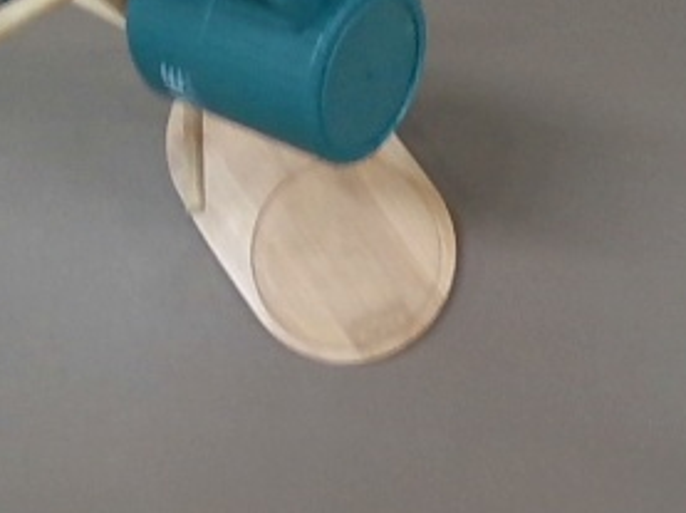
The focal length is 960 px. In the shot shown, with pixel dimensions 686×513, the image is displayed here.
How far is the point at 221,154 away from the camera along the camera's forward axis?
0.626 meters

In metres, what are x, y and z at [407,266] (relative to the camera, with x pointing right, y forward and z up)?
(0.041, 0.604, -0.007)

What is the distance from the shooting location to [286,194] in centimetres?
61.8

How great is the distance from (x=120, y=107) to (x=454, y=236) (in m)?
0.234

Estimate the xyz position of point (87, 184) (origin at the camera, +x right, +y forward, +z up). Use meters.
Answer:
(-0.166, 0.645, 0.045)

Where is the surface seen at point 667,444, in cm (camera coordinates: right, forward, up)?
(20.3, 58.4, -11.7)

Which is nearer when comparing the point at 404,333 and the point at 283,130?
the point at 283,130

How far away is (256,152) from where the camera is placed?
0.623 meters

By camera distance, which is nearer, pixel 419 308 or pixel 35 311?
pixel 419 308

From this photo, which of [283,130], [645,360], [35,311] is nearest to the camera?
[283,130]

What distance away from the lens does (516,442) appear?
59.6cm

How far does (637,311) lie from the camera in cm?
59.5

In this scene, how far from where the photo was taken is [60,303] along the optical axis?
2.099ft

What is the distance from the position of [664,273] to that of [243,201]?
0.878 feet

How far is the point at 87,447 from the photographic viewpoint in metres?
0.628

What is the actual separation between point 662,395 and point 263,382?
0.829ft

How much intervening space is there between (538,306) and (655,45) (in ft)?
0.576

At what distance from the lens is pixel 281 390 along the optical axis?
61.7 cm

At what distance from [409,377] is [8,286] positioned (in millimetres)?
272

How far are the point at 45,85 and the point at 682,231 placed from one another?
0.420 metres

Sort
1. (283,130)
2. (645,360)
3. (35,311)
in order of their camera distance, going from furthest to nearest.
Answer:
(35,311) > (645,360) > (283,130)

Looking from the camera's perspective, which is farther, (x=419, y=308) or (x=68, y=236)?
(x=68, y=236)

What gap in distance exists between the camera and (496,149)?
616mm
